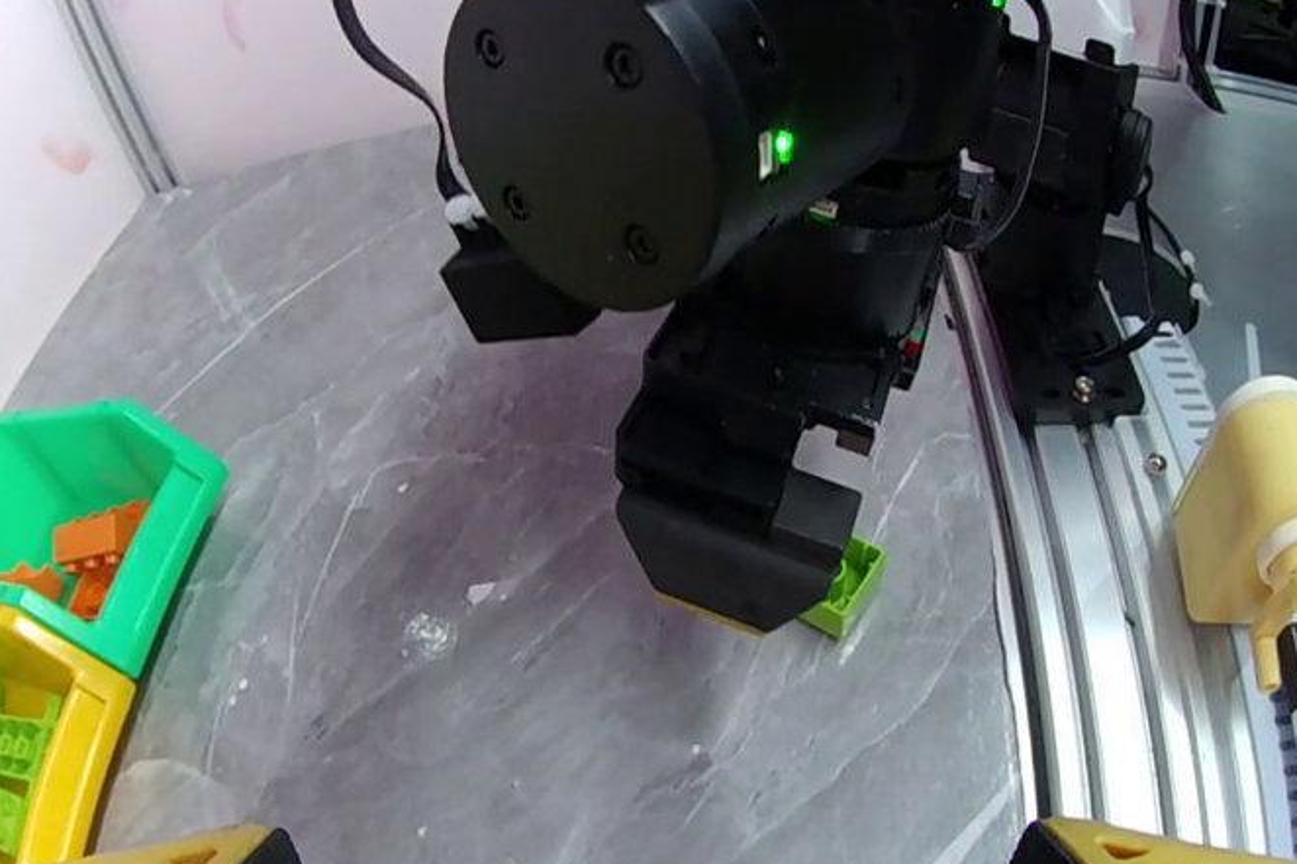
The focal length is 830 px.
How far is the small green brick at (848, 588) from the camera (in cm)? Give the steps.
Actual size ~ 3.8 cm
Edges: (821, 631), (877, 545)
Apparent size = sqrt((877 - 821)**2 + (631 - 545)**2) = 103 px
Depth = focal length * actual size / apparent size = 830 * 3.8 / 103 = 30.6 cm
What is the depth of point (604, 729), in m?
0.292
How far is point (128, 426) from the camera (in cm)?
34.1
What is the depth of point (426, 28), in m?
0.608
